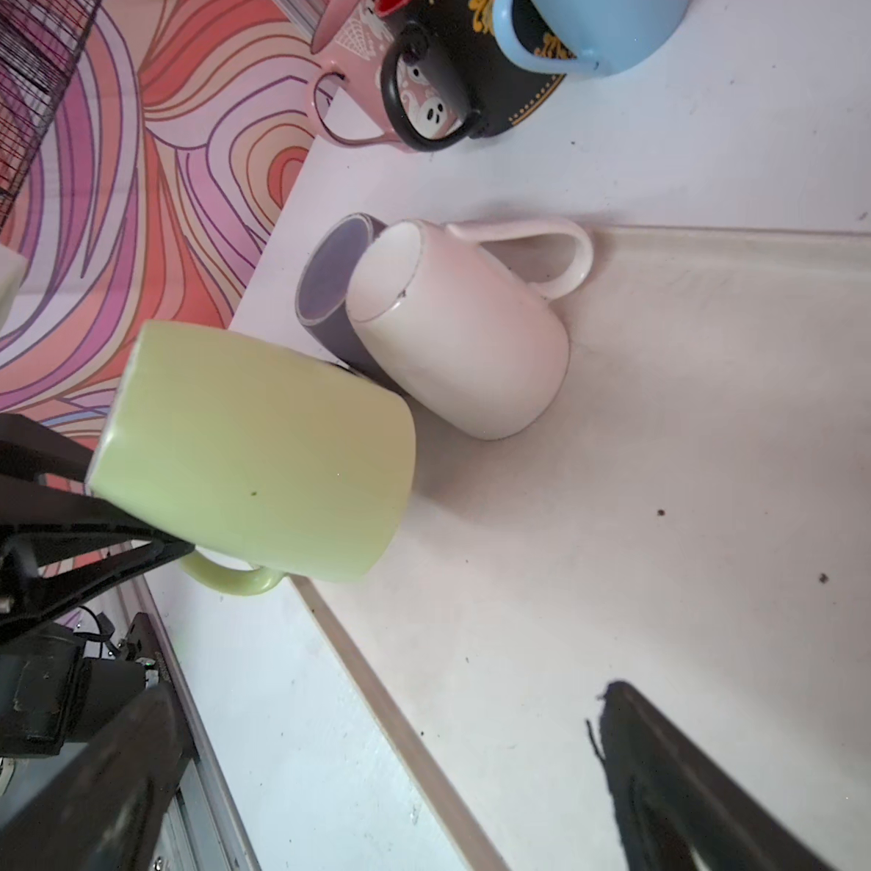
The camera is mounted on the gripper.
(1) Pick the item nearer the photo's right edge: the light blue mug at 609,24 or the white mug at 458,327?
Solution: The light blue mug.
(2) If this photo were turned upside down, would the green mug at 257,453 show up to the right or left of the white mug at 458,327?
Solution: Right.
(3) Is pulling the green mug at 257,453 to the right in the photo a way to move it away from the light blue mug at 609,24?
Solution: No.
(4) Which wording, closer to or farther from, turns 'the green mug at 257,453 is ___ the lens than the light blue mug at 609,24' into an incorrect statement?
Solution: Farther from.
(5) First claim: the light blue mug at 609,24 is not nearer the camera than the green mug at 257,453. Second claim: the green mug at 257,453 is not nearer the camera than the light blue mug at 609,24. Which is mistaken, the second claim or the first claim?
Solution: The second claim.
